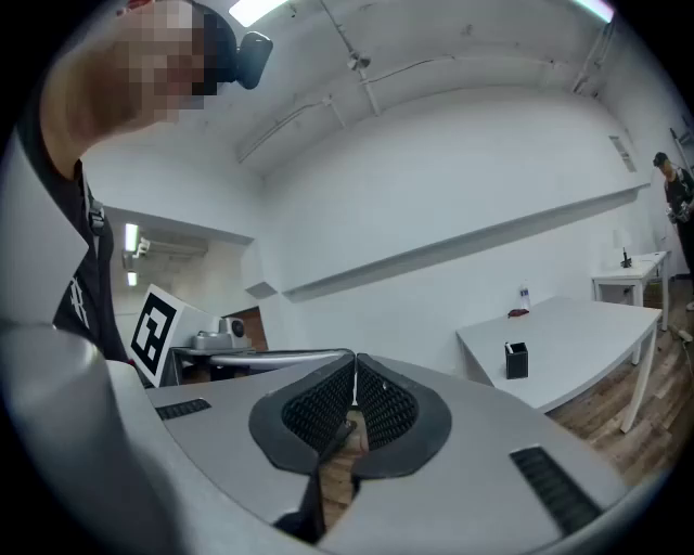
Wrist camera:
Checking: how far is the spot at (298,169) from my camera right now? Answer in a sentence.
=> The camera is separated from the spot at (298,169) by 1.42 m.
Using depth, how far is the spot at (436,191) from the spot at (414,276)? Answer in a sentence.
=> A straight line from the spot at (436,191) to the spot at (414,276) would be 0.62 m long.
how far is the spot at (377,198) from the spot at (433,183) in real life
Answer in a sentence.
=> The segment joining the spot at (433,183) and the spot at (377,198) has a length of 0.41 m.
